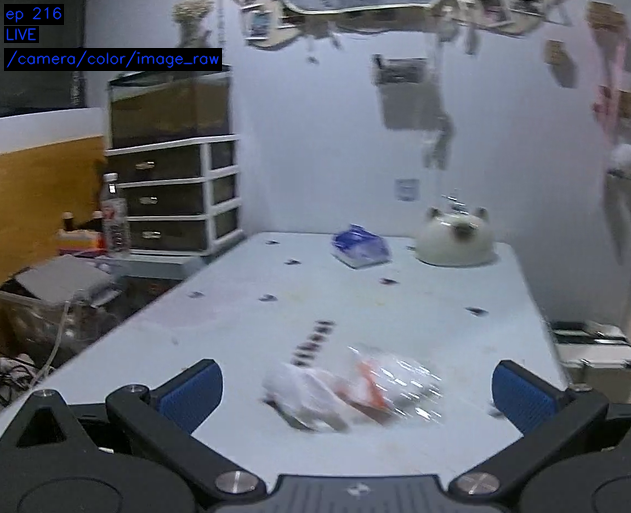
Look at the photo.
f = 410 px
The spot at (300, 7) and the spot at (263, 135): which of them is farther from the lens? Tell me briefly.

the spot at (263, 135)

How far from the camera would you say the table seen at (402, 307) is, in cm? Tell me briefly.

67.4 centimeters, roughly.

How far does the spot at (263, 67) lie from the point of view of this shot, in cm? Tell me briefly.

Estimated at 103.2 centimeters.

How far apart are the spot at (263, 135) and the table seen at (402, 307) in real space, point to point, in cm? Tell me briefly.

~66.1 centimeters

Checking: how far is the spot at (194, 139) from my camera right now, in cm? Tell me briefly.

The spot at (194, 139) sits about 91.8 centimeters away.

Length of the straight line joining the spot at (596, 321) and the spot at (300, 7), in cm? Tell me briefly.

Estimated: 117.3 centimeters.

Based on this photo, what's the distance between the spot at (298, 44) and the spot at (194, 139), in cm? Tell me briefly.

Best guess: 37.4 centimeters.

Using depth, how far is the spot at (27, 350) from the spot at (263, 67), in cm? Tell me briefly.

I get 99.4 centimeters.

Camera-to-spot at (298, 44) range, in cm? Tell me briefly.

Estimated at 98.4 centimeters.

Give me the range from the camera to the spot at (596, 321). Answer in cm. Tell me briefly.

That's 93.6 centimeters.

